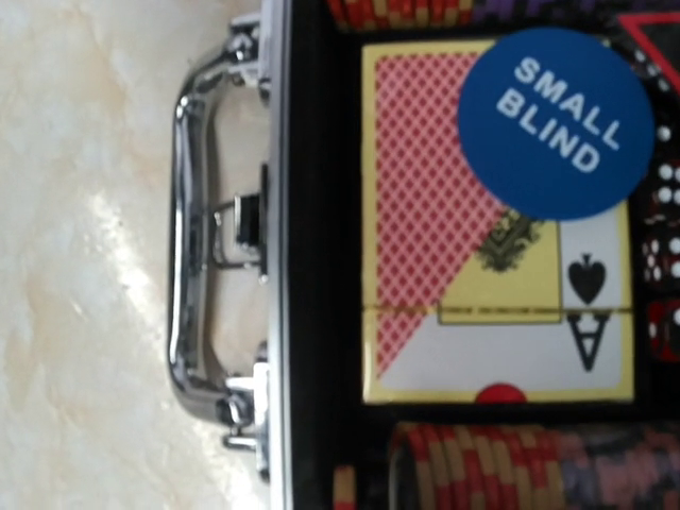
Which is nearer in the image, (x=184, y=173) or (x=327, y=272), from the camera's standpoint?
(x=327, y=272)

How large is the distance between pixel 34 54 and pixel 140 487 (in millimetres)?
161

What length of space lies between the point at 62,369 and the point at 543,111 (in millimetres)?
165

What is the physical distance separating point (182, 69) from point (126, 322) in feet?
0.28

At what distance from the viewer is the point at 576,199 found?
4.68 inches

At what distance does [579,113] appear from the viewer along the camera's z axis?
120 millimetres

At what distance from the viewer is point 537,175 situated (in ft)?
0.40

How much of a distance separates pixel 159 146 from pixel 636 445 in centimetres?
15.9

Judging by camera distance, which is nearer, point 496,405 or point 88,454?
point 496,405

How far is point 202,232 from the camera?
6.20 inches

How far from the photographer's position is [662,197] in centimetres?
12.3

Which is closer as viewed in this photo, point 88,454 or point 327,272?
point 327,272

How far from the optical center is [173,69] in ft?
0.56

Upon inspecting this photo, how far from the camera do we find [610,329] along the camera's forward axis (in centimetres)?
11.8

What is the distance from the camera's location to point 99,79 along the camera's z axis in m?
0.18

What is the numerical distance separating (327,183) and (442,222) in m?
0.03

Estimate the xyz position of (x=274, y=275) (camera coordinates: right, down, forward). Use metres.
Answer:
(-0.014, 0.005, 0.125)

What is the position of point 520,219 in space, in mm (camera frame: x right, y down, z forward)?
(44, -9, 124)

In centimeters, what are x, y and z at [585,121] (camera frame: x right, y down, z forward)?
(6.0, -3.2, 12.0)

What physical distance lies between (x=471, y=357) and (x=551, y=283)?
0.084 ft

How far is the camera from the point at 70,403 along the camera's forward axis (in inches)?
6.55
